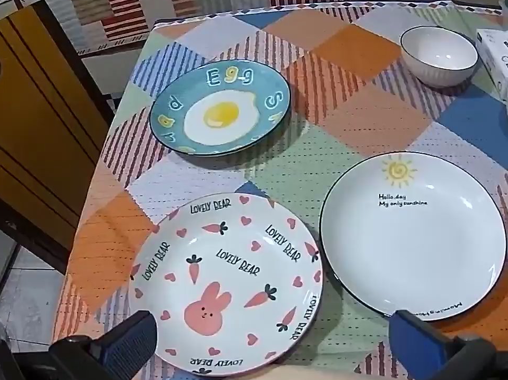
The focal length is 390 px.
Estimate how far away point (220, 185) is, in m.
0.481
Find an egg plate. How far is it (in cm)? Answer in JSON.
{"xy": [221, 106], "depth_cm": 54.4}
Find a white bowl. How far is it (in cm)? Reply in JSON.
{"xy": [440, 57], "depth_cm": 53.0}
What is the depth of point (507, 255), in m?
0.380
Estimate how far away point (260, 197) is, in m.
0.464
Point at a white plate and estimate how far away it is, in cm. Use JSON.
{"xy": [411, 232], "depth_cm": 40.5}
